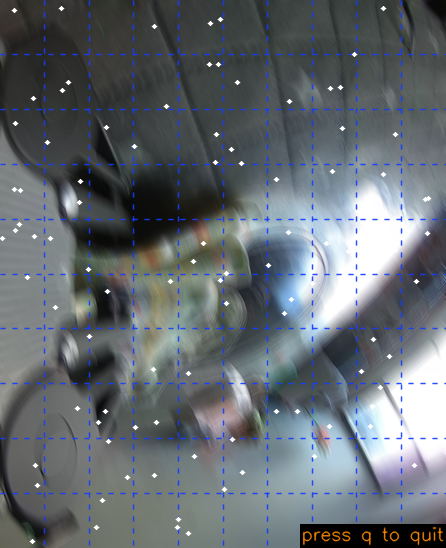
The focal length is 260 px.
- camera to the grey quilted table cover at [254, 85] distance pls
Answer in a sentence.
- From where the picture was taken, the grey quilted table cover at [254, 85] is about 11.4 cm away.
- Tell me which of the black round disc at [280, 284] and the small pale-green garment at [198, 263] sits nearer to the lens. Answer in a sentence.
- In the comparison between the black round disc at [280, 284] and the small pale-green garment at [198, 263], the closer to the camera is the small pale-green garment.
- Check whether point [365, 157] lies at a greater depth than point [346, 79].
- Yes.
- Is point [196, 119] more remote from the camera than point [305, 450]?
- No.
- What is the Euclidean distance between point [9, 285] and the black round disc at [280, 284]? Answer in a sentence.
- Between point [9, 285] and the black round disc at [280, 284], the distance is 28.1 cm.
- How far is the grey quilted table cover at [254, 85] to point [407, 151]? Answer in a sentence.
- A straight line from the grey quilted table cover at [254, 85] to point [407, 151] would be 21.9 cm long.
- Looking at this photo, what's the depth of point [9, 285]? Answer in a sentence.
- The depth of point [9, 285] is 4.0 cm.
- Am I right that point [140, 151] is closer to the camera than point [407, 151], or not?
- Yes.
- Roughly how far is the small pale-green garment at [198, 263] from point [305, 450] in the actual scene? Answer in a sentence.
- The real-world distance between the small pale-green garment at [198, 263] and point [305, 450] is approximately 274.1 cm.
